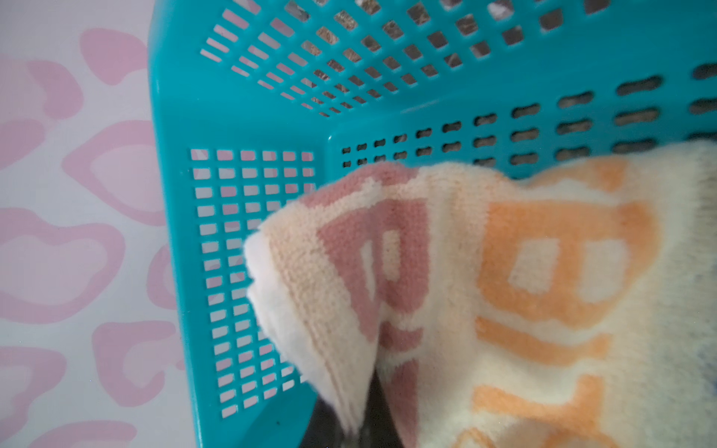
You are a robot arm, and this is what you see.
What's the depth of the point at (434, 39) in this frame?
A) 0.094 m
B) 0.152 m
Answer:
A) 0.094 m
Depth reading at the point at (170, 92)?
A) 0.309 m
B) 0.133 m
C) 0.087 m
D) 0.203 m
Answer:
B) 0.133 m
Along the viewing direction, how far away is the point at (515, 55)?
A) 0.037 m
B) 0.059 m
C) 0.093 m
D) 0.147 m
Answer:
C) 0.093 m
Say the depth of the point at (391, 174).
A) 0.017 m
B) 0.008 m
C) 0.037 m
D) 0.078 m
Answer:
D) 0.078 m
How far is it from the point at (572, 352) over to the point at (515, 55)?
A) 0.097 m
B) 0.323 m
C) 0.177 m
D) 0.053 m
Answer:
A) 0.097 m
